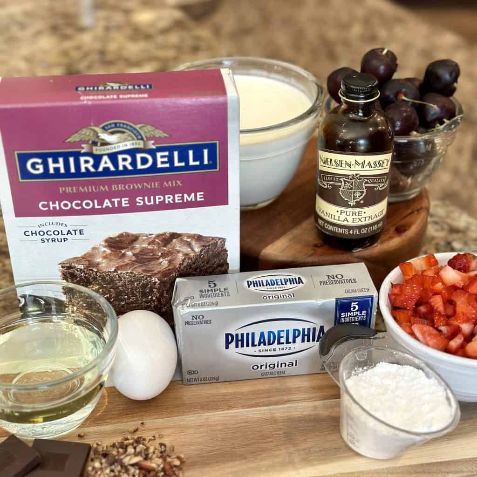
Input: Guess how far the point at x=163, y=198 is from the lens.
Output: 63.7 centimeters.
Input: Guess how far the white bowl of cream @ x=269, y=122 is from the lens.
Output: 70.1 centimeters.
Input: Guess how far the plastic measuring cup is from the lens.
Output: 60.0 centimeters.
